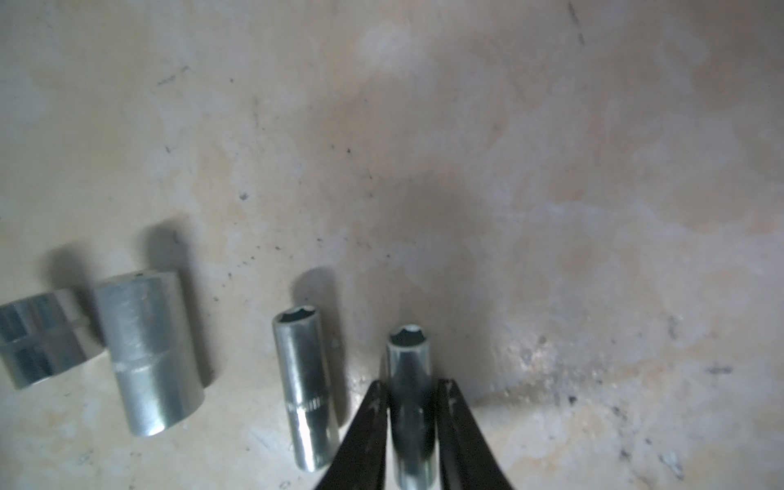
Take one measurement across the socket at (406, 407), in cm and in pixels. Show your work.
Real span: about 1.3 cm
Edge pixels: (391, 409), (432, 406)
Span in the image = sqrt((432 - 391)^2 + (409 - 406)^2) = 41 px
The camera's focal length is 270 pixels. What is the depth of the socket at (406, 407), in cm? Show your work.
Depth = focal length * real span / span in the image = 270 * 1.3 / 41 = 8.6 cm
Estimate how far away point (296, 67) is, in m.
0.086
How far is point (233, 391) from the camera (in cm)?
10.4
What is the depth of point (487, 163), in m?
0.086
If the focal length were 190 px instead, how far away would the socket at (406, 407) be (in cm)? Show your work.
Depth = focal length * real span / span in the image = 190 * 1.3 / 41 = 6.0 cm
